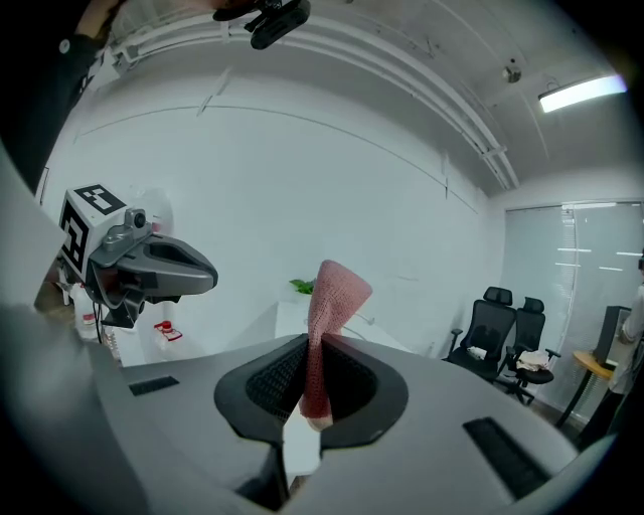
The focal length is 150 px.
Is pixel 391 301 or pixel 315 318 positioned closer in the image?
pixel 315 318

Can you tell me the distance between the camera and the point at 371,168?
1.110m

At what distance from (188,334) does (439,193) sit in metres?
2.621

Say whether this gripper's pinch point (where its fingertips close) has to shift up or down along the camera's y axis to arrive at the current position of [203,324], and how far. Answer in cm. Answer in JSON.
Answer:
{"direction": "down", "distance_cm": 42.2}

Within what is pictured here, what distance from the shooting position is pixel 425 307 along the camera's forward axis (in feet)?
4.426

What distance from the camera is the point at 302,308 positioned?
0.921 metres

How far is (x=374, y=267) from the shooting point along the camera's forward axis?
117.3 cm

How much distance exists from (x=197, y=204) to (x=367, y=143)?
1404 millimetres

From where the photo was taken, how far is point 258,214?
947 millimetres

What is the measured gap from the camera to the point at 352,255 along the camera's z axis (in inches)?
44.24

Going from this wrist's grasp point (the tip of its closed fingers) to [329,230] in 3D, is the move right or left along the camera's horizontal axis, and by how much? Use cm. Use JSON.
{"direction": "right", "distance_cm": 7.1}

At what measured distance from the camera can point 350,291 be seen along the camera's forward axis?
0.400 ft

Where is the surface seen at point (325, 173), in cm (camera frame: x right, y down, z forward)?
(3.7, -62.2, 102.7)

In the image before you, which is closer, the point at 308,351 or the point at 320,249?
the point at 308,351

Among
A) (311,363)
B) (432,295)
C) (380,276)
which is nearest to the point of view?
(311,363)

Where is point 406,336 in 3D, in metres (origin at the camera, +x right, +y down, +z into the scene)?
(0.861, 0.786, 1.319)

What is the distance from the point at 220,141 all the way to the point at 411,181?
1619mm

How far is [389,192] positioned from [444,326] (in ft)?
5.592

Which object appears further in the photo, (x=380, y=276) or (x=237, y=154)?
(x=380, y=276)

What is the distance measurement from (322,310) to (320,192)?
1052 mm

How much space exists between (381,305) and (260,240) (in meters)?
1.085

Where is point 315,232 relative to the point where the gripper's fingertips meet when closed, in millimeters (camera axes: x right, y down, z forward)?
(-28, -232, 940)

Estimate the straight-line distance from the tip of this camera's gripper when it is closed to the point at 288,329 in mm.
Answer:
596

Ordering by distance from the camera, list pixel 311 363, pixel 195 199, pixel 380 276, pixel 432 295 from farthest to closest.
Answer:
1. pixel 432 295
2. pixel 380 276
3. pixel 195 199
4. pixel 311 363

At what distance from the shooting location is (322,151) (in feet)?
3.298

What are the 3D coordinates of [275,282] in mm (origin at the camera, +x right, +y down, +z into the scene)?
(-308, 161, 1004)

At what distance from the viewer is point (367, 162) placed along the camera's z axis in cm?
109.7
